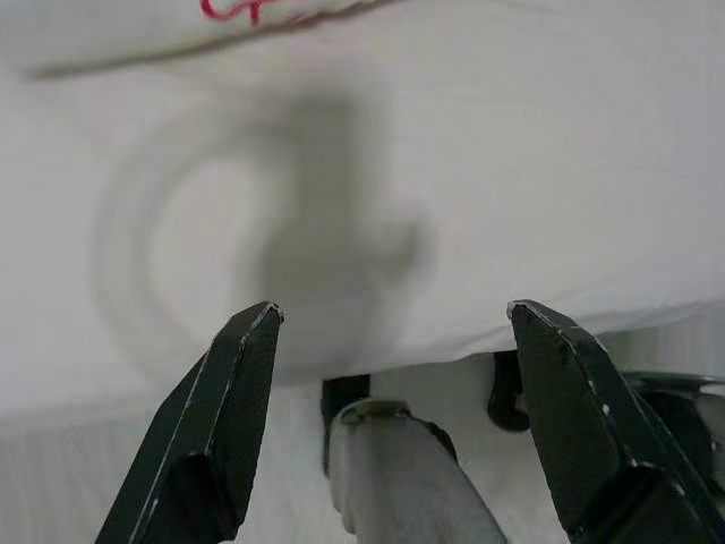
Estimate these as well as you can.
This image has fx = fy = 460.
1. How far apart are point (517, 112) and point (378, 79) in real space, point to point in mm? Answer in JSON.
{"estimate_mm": 96}
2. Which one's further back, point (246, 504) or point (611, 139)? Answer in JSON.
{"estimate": "point (611, 139)"}
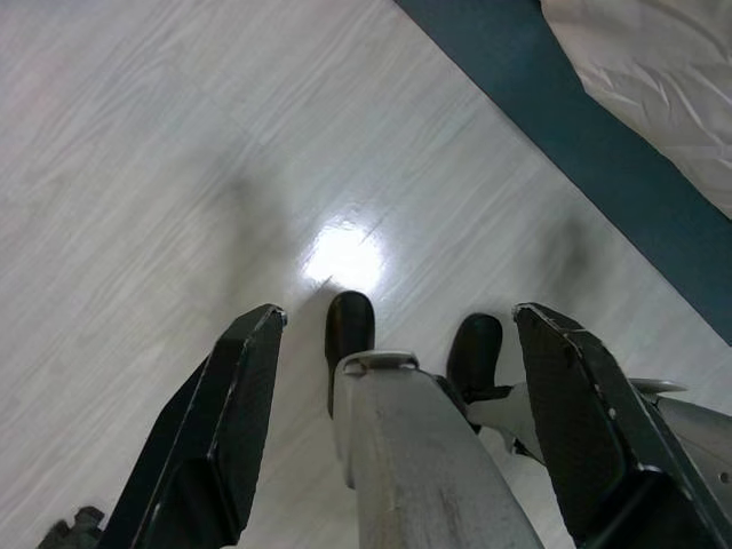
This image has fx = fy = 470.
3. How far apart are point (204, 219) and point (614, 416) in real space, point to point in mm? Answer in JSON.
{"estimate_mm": 616}
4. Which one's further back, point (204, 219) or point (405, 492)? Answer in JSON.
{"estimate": "point (204, 219)"}
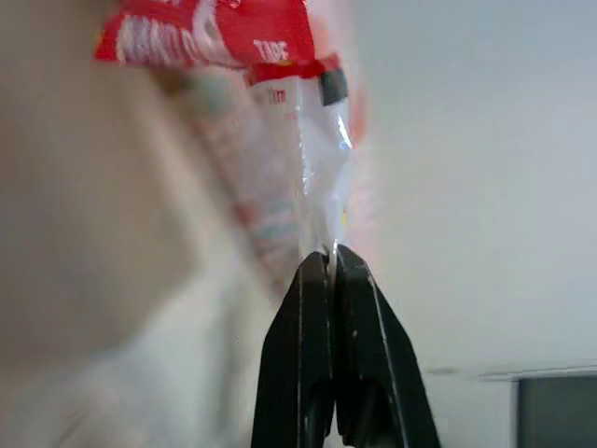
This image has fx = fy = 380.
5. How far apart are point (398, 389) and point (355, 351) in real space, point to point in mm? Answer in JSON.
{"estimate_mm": 10}
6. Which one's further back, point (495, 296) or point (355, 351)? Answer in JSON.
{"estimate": "point (495, 296)"}
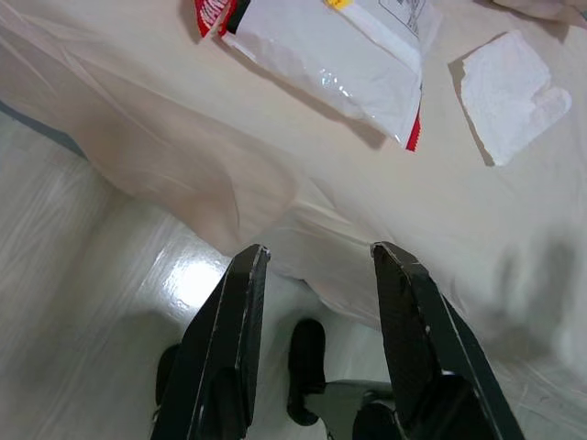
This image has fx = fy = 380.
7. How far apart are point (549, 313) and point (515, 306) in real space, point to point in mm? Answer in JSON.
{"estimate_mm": 43}
